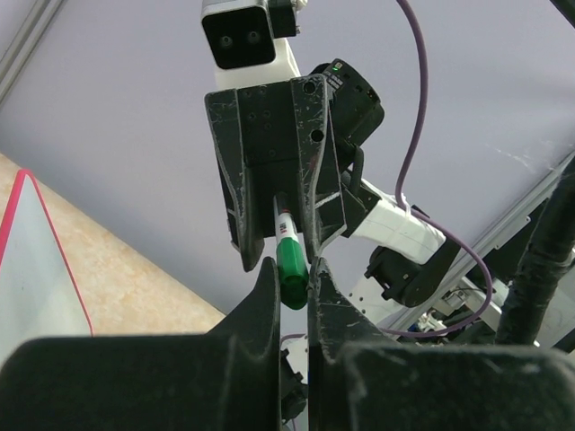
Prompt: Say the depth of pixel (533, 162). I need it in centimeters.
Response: about 84.4 centimeters

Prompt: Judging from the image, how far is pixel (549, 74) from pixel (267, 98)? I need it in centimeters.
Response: about 80.7 centimeters

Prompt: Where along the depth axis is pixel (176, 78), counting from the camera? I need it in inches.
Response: about 32.1 inches

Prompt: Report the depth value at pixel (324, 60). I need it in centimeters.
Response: about 78.3 centimeters

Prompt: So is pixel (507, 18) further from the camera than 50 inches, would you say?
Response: no

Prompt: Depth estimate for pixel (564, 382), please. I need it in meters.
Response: about 0.032 meters

